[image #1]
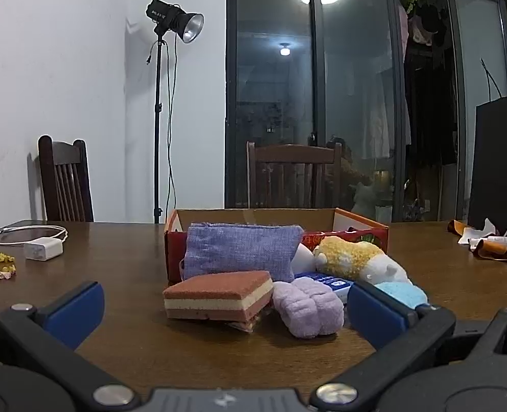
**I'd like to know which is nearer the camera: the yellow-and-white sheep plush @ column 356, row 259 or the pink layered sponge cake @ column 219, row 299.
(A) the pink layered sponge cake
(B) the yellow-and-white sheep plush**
A

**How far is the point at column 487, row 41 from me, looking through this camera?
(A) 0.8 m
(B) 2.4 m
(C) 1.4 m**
B

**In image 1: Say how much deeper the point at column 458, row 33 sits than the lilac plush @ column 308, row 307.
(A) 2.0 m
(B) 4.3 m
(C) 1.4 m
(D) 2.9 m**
A

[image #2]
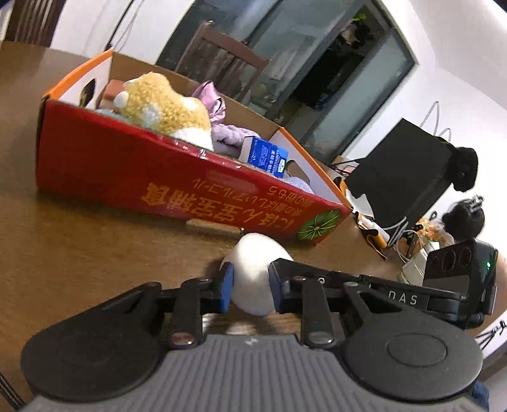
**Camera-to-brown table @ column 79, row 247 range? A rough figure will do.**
0.1 m

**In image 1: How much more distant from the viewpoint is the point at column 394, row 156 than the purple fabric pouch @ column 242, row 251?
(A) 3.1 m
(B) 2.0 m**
B

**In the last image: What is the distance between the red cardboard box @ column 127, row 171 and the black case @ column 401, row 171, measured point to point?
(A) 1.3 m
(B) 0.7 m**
B

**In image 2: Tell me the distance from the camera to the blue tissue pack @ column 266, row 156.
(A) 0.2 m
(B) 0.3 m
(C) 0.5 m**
B

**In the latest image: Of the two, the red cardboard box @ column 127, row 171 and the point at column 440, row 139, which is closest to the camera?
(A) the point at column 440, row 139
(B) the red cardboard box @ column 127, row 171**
B

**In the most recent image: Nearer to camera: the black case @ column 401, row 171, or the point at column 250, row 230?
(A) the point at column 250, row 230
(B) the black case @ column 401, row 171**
A

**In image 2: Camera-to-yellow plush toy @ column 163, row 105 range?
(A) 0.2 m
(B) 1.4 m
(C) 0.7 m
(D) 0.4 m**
A

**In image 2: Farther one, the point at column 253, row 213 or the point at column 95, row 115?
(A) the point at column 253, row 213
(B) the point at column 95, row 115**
A

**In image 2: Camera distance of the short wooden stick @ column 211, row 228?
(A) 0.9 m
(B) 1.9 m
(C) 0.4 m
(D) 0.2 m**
D

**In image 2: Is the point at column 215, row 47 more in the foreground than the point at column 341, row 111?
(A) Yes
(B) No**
A

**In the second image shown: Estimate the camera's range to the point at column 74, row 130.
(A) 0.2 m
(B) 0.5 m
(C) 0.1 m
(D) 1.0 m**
C

